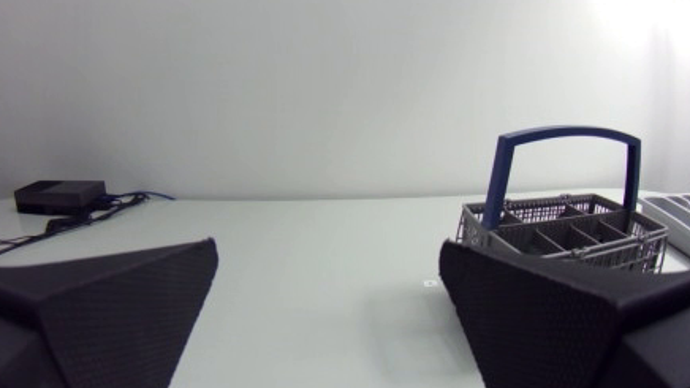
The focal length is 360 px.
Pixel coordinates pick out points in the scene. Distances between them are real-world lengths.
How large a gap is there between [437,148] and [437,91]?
0.13 m

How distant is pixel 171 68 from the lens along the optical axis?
0.71 meters

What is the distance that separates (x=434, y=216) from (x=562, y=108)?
48.5 cm

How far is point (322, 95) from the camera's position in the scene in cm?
75.2

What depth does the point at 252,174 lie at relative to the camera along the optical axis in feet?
2.61

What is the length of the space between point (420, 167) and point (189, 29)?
2.018 feet

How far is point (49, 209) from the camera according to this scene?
61.9cm

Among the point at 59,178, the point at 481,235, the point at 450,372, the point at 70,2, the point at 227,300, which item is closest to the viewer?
the point at 450,372

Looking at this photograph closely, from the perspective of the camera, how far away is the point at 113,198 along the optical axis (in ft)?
2.36

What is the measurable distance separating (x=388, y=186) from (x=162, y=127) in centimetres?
54.5

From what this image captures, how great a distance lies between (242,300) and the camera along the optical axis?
16.42 inches

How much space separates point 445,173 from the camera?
825 mm

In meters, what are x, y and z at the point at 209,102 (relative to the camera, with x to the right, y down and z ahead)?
(-0.300, -0.200, 0.738)

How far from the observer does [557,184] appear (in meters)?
0.86

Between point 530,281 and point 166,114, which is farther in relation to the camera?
point 166,114

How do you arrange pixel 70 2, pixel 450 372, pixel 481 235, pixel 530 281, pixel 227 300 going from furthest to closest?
1. pixel 70 2
2. pixel 227 300
3. pixel 481 235
4. pixel 450 372
5. pixel 530 281

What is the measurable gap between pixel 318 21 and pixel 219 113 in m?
0.30

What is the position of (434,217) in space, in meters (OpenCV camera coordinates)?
(0.174, 0.048, 0.687)

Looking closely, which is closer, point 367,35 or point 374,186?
point 367,35

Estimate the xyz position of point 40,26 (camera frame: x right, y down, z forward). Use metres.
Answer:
(-0.822, -0.430, 0.624)

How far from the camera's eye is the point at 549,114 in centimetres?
80.3

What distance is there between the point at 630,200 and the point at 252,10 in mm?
765
